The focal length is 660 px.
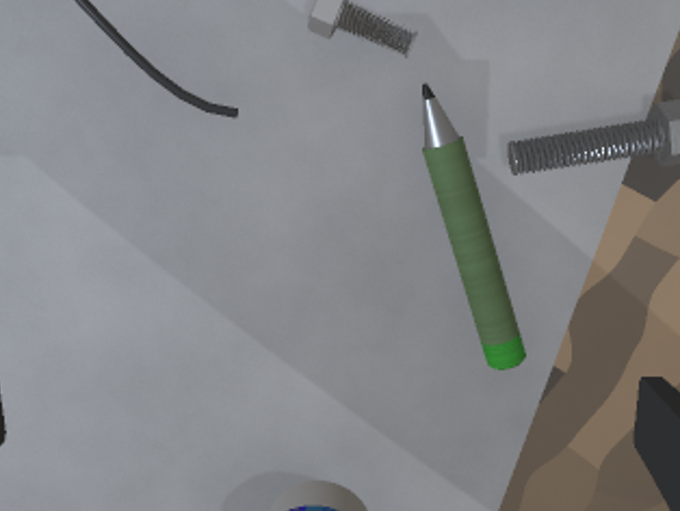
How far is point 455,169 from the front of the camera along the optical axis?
8.43 inches

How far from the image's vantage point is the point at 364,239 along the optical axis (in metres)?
0.238

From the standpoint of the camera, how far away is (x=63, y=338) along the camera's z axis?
10.16 inches

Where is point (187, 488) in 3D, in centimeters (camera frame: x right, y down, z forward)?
(-6.0, 9.2, 27.3)

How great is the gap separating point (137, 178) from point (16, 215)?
0.048 metres

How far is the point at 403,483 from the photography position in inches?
10.44

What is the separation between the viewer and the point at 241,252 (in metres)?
0.243

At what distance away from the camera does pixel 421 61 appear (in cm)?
21.9

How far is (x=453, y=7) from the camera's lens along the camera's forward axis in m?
0.213

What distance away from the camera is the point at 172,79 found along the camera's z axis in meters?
0.227

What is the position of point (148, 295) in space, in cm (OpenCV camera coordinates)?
(-7.1, 1.4, 25.1)
